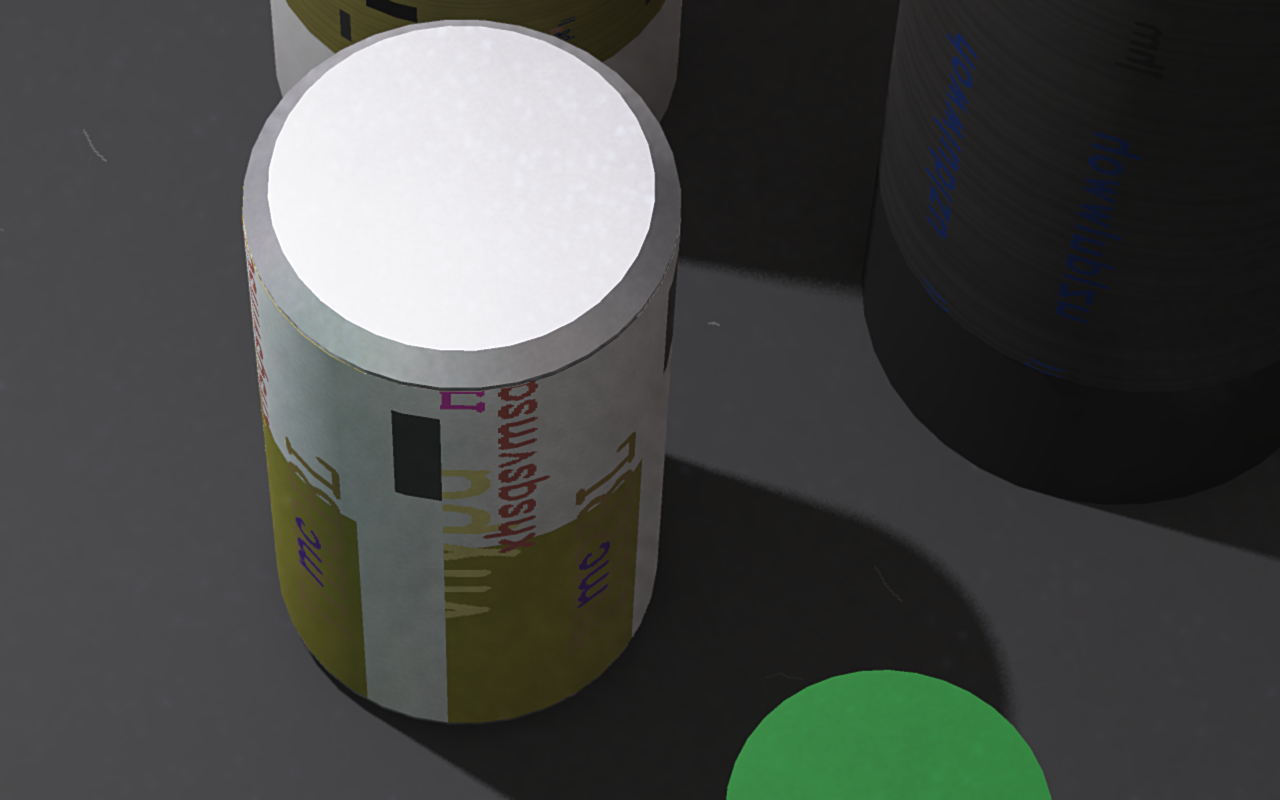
Find the distance between the spot at (759,302) and the can at (464,363).
(A) 74 millimeters
(B) 690 millimeters
(C) 156 millimeters
(D) 328 millimeters
C
What's the distance to the spot at (778,167) from the camera position?
(A) 775 millimeters
(B) 370 millimeters
A
depth of the can at (464,363)
(A) 612 millimeters
(B) 346 millimeters
A
please estimate depth for the spot at (530,641)
(A) 405 millimeters
(B) 688 millimeters
B
What's the camera's distance to the spot at (1207,259)?
(A) 670 millimeters
(B) 1216 millimeters
A
Estimate the distance between the camera and the spot at (1083,122).
(A) 644 millimeters
(B) 1058 millimeters
A
